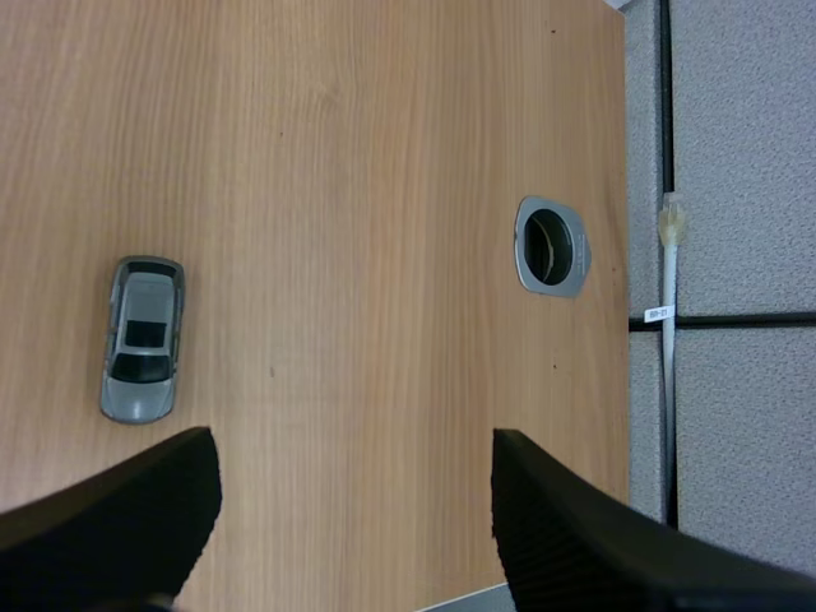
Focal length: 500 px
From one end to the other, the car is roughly 0.068 m.
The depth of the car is 0.192 m.
